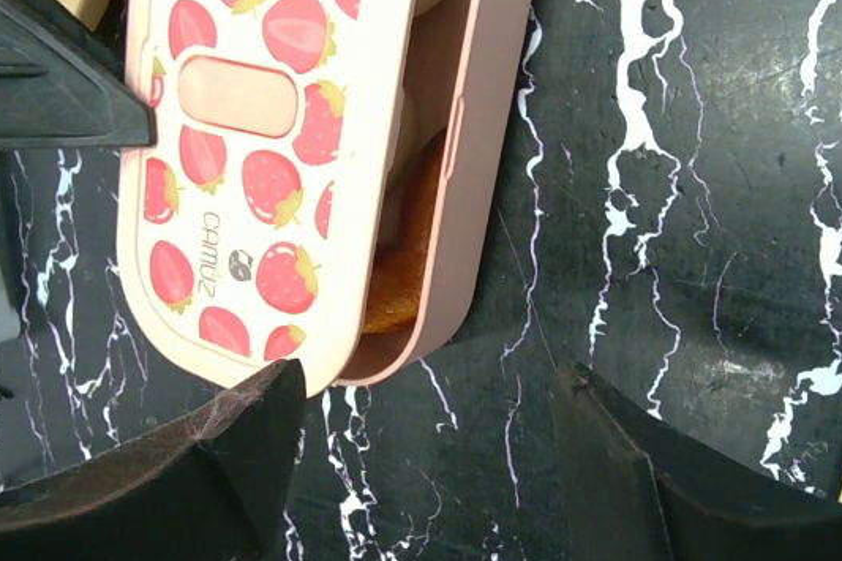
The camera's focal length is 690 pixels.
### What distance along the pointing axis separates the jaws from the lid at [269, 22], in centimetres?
10.3 cm

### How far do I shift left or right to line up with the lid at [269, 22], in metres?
left: 0.045 m

